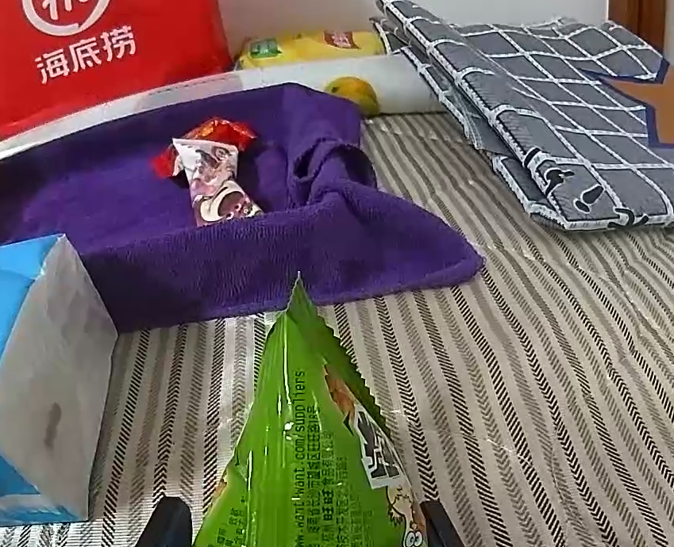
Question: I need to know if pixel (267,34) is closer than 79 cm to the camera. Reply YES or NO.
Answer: YES.

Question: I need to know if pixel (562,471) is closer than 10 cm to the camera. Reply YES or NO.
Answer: NO.

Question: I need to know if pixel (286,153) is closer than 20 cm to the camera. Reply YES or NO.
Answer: NO.

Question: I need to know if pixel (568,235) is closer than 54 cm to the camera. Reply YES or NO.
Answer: YES.

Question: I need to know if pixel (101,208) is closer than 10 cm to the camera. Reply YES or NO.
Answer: NO.

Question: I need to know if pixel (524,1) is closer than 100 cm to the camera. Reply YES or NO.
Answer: YES.

